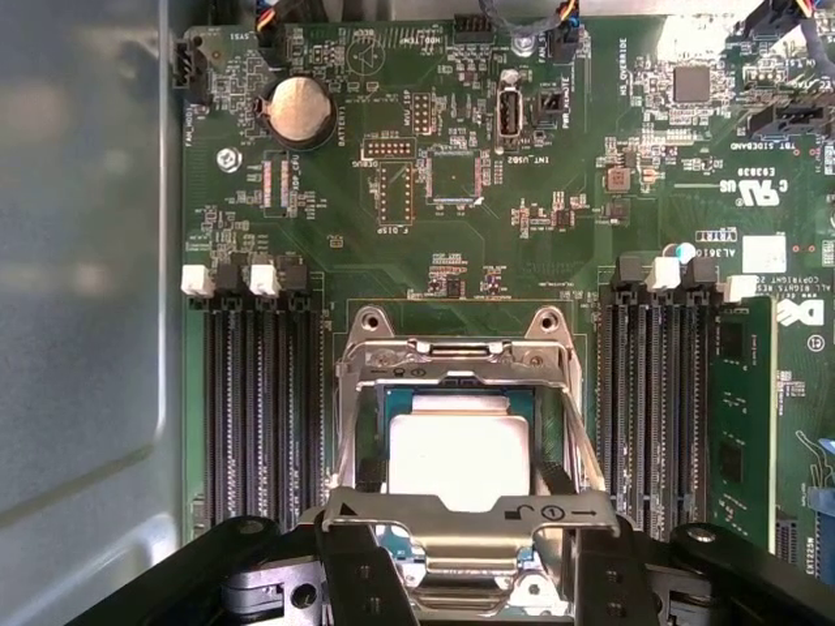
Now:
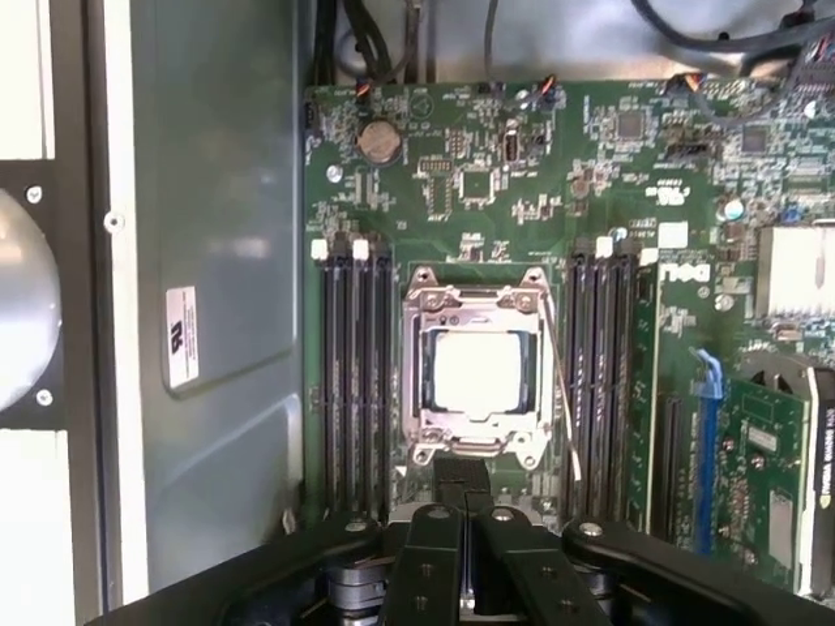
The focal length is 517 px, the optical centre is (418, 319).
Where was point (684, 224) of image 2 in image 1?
[781, 237]
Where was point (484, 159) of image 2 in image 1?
[466, 137]
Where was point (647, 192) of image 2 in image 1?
[722, 187]
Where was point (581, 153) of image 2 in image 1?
[616, 127]
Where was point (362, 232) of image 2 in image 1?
[273, 254]
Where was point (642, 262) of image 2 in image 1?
[731, 297]
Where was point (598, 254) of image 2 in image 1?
[656, 286]
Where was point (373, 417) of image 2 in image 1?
hidden
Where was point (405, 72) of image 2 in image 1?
[343, 7]
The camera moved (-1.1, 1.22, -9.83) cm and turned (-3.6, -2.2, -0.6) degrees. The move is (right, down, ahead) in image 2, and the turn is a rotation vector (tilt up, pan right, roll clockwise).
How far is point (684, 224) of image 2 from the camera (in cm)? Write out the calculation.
Same point in image 1: (781, 237)
Lens distortion: small
Without the rotation = (781, 237) rotated by (3.6, 2.2, 0.6) degrees = (817, 205)
Parallax in x = 817 − 684 = 133 px
Pixels from centre = 817 − 418 = 399 px
Depth = (focal length × move right − pixels from centre × move ahead) ÷ parallax = (517 × (-1.1) − 399 × (-9.83)) ÷ 133 = (-568.7 − (-3922.17)) ÷ 133 = 3353.47 ÷ 133 = 25.2 cm
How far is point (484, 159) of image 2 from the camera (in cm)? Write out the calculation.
Same point in image 1: (466, 137)
Lens distortion: small
Without the rotation = (466, 137) rotated by (3.6, 2.2, 0.6) degrees = (490, 99)
Parallax in y = 99 − 159 = -60 px
Pixels from centre = 99 − 319 = -220 px
Depth = (focal length × move down − pixels from centre × move ahead) ÷ parallax = (517 × 1.22 − (-220) × (-9.83)) ÷ (-60) = (630.74 − 2162.6) ÷ (-60) = -1531.86 ÷ (-60) = 25.5 cm
